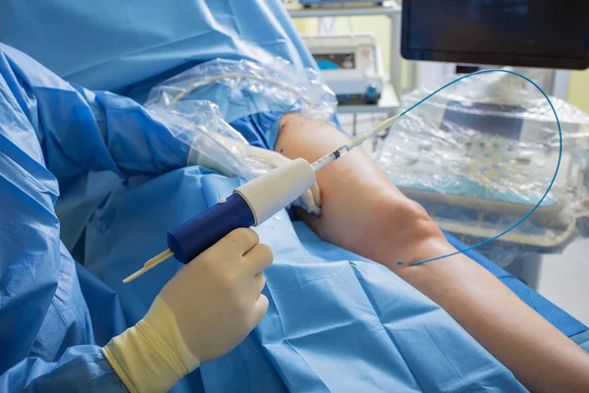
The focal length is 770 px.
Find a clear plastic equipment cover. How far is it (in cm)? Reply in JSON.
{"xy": [230, 97], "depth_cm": 118.4}
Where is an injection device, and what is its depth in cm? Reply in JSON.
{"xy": [248, 205], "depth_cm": 81.2}
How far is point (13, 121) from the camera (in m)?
0.907
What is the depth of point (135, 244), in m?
1.034
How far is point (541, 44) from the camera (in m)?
1.235
